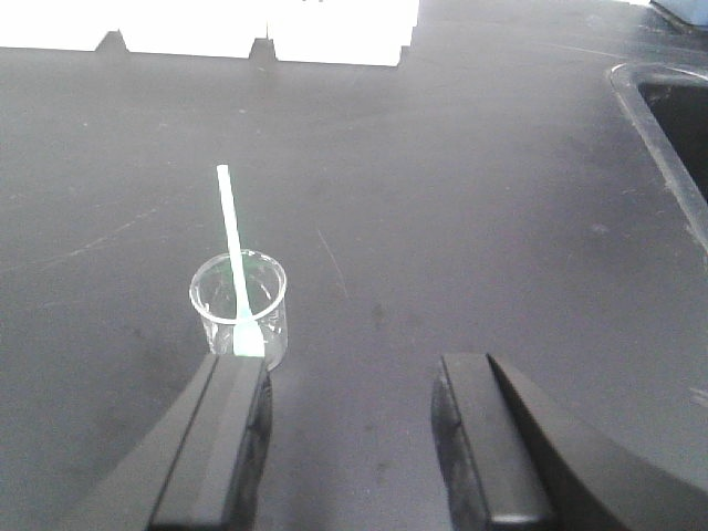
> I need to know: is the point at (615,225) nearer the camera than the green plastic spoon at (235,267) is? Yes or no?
No.
